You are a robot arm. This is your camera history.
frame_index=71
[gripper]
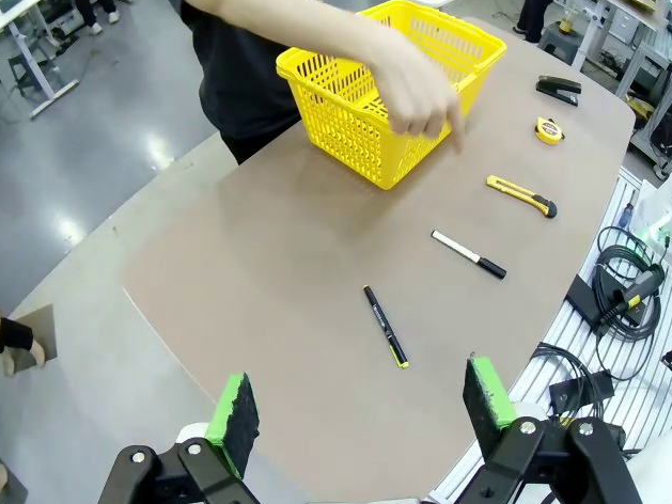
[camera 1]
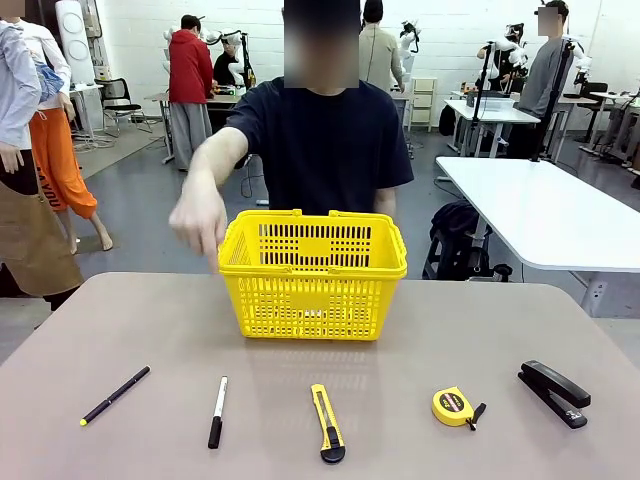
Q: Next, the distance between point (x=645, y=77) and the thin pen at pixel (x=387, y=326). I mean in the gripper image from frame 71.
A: 2.96 meters.
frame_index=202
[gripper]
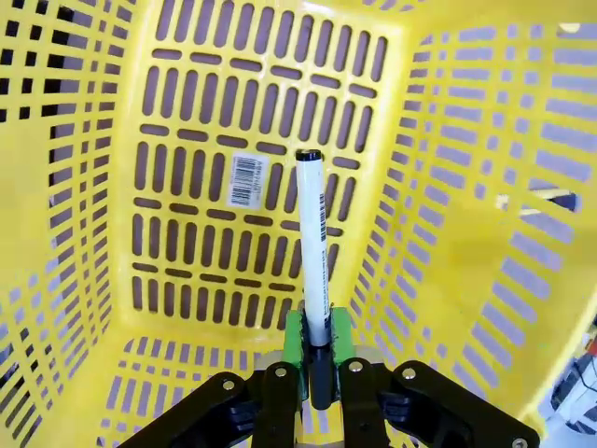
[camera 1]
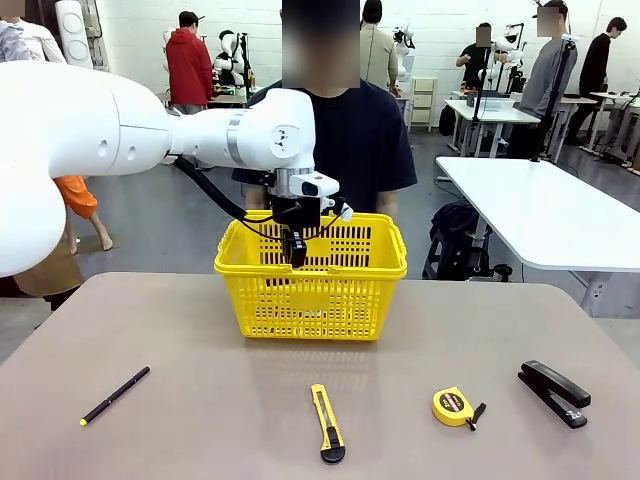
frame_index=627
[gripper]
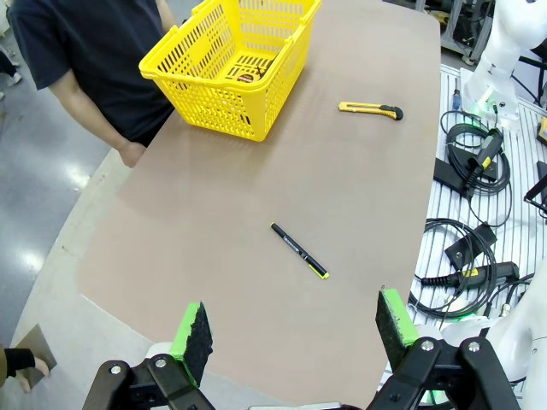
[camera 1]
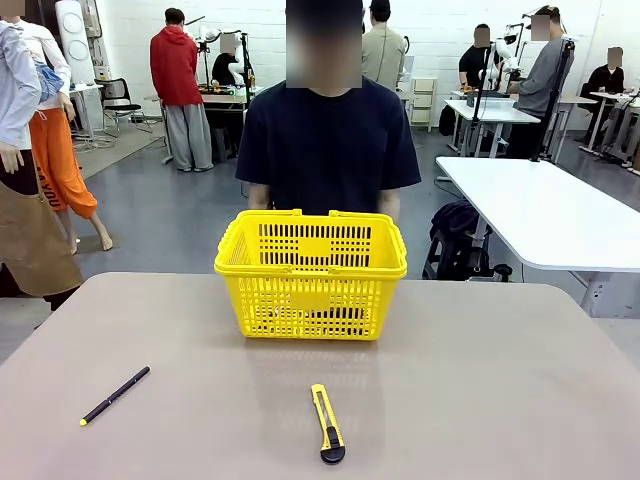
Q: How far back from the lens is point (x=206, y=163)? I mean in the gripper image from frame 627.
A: 0.61 meters.
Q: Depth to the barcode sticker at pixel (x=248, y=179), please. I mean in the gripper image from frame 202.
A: 0.23 meters.
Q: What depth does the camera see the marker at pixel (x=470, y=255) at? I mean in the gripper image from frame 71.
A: 0.59 meters.
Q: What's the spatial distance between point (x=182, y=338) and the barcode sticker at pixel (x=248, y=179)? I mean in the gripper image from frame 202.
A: 0.15 meters.
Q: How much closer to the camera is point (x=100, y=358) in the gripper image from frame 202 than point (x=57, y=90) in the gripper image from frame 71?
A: 2.19 meters.
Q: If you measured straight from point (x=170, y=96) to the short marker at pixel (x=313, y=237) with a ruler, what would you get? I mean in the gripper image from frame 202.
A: 0.16 meters.
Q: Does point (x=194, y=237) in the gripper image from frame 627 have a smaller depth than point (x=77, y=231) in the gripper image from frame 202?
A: No.
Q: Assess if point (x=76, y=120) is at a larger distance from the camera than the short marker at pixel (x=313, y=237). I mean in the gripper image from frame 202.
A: Yes.
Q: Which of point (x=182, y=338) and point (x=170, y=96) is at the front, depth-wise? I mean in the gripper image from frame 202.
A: Point (x=170, y=96).
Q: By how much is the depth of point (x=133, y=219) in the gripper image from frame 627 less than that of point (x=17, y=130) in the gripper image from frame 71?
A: 1.65 meters.
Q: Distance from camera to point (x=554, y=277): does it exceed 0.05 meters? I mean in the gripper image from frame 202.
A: Yes.
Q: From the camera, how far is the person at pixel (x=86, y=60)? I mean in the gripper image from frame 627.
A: 0.58 meters.
